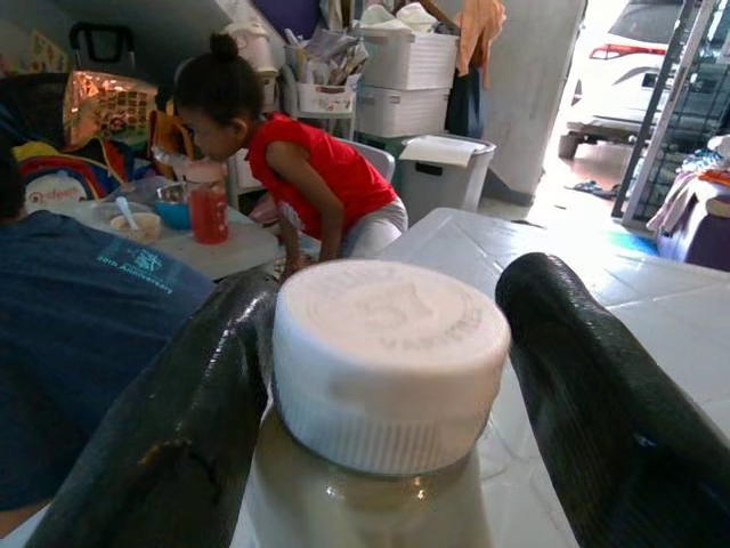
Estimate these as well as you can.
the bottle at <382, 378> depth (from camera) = 2 in
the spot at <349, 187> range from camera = 39 in
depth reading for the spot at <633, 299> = 16 in
